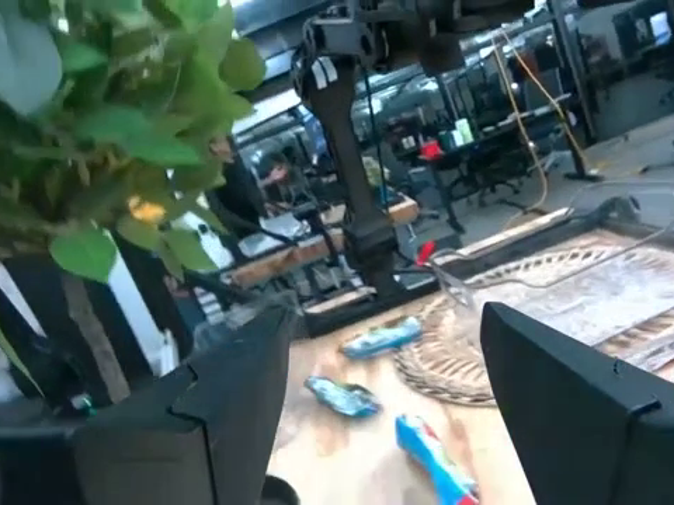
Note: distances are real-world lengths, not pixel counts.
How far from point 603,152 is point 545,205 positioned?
60.41 inches

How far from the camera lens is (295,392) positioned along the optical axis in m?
0.618

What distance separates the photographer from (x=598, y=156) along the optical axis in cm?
512.9

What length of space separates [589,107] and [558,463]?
5.741 m

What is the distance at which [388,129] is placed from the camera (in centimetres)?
481.3

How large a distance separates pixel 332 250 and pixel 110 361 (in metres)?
1.611

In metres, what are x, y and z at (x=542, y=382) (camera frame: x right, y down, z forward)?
(0.036, 0.023, 0.079)

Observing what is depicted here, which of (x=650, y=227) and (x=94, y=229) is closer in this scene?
(x=94, y=229)

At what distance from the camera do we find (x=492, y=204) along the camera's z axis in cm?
507.9

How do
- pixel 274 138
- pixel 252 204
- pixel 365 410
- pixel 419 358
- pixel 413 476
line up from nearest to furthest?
pixel 413 476, pixel 365 410, pixel 419 358, pixel 252 204, pixel 274 138

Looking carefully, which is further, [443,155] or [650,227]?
[443,155]

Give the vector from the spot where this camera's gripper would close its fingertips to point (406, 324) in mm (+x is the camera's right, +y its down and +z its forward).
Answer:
(80, 79, 506)

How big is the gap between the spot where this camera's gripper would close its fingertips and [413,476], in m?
0.324

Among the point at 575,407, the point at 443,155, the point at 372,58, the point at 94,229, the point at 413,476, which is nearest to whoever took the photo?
the point at 575,407

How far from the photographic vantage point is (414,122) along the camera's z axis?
4.811m

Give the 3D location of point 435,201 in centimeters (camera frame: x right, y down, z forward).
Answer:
(108.5, -56.1, 498.3)

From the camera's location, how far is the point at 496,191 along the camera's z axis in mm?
5168

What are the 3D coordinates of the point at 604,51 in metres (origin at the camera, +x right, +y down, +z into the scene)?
(2.824, -2.125, 4.689)

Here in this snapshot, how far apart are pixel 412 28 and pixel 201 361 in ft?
1.148

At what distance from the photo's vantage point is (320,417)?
529 mm

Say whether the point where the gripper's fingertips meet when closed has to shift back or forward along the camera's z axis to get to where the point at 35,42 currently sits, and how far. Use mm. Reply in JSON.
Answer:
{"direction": "forward", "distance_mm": 53}

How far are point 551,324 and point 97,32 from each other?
0.496m

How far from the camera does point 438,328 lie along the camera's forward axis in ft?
2.025

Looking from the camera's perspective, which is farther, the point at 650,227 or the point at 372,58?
the point at 650,227

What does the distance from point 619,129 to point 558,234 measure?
5161mm

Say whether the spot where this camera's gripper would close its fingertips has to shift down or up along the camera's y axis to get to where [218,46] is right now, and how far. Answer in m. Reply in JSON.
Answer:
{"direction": "up", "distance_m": 0.115}

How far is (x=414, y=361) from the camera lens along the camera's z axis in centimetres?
55.9
